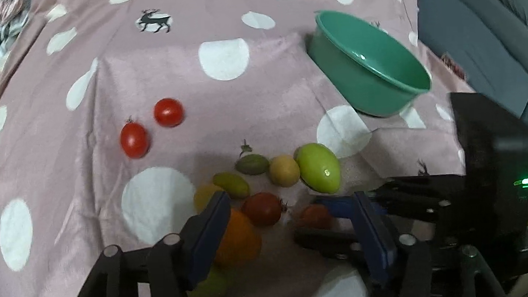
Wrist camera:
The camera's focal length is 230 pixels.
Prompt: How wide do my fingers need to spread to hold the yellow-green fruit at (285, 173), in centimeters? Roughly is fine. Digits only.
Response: 3

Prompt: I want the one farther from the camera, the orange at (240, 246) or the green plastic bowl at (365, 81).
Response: green plastic bowl

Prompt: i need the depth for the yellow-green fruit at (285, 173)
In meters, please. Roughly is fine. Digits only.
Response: 0.19

